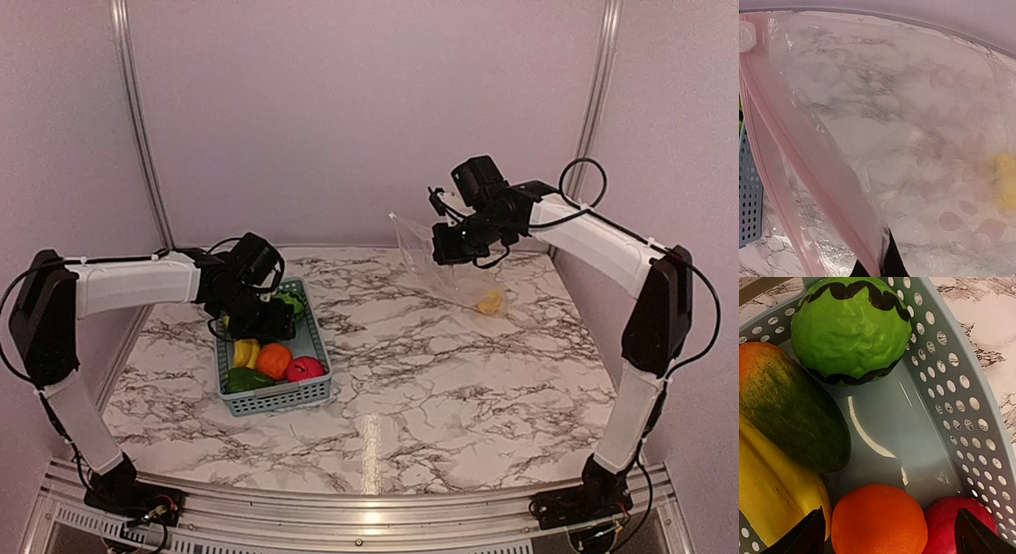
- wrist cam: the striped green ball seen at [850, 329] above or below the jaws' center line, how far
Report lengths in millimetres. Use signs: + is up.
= 91
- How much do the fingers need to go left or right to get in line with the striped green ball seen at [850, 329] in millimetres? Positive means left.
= 20
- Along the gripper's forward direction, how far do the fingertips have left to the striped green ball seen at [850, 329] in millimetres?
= 38
